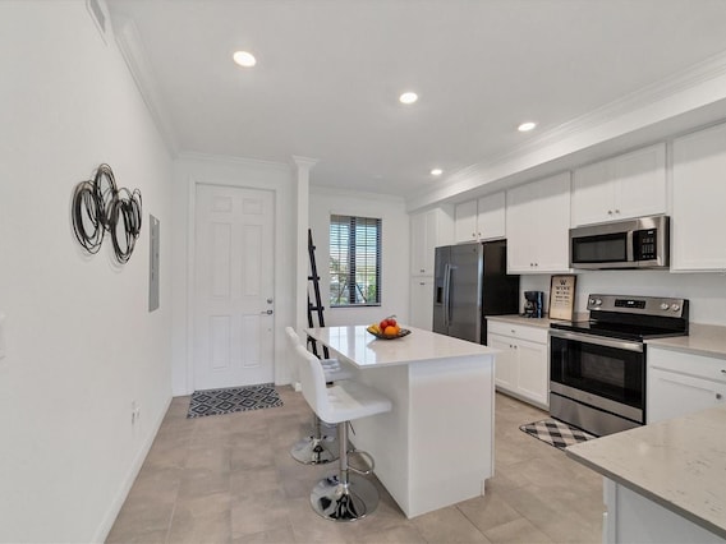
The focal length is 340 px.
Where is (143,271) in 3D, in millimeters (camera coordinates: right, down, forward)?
(-1561, -5, 2407)

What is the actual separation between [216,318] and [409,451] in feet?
9.09

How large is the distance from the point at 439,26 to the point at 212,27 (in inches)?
47.0

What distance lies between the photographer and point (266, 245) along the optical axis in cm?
402

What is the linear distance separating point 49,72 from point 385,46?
5.14 feet

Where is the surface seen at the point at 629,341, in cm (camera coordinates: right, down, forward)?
(196, 51, 256)

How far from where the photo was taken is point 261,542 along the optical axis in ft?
5.46

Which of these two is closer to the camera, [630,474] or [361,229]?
[630,474]

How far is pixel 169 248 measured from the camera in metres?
3.41

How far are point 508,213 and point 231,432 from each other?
141 inches

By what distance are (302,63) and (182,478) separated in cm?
273

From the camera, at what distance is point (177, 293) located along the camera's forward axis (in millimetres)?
3616

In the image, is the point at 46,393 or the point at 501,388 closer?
the point at 46,393

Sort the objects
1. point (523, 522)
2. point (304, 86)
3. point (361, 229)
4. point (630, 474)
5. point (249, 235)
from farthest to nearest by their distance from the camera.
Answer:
point (361, 229), point (249, 235), point (304, 86), point (523, 522), point (630, 474)

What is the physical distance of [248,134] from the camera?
315 cm

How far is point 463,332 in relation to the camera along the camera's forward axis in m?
4.16

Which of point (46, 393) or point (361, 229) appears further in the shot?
point (361, 229)

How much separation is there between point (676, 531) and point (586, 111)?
283cm

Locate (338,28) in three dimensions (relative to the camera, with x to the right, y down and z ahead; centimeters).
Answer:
(-13, -129, 181)

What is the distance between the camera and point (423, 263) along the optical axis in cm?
519

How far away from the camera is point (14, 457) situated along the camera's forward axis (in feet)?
3.15

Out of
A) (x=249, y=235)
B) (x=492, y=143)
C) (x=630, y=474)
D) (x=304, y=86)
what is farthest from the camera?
(x=249, y=235)

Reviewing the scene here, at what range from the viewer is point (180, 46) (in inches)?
76.6
